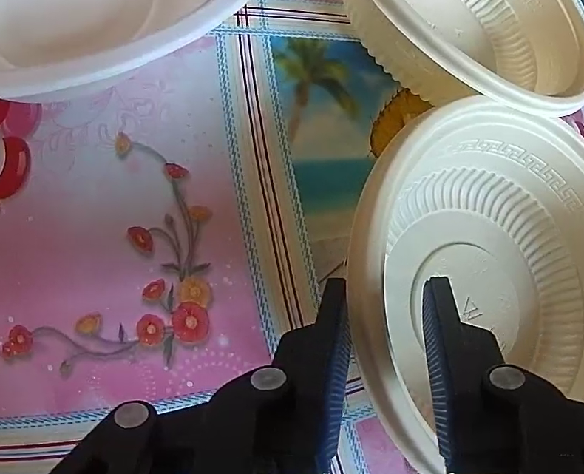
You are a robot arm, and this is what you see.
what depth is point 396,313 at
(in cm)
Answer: 15.7 centimeters
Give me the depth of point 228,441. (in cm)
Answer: 7.0 centimeters
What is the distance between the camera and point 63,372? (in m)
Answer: 0.122 meters
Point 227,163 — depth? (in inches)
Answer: 6.1 inches
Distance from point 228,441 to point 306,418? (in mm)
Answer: 16 millimeters
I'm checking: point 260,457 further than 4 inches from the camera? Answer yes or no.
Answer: no
